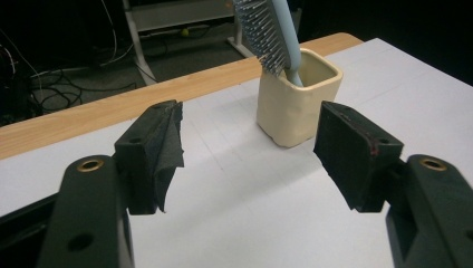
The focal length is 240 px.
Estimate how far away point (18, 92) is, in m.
1.309
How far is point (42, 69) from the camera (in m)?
1.536
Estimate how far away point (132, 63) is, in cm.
169.1
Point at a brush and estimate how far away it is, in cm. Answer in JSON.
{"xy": [263, 15], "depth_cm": 23.4}
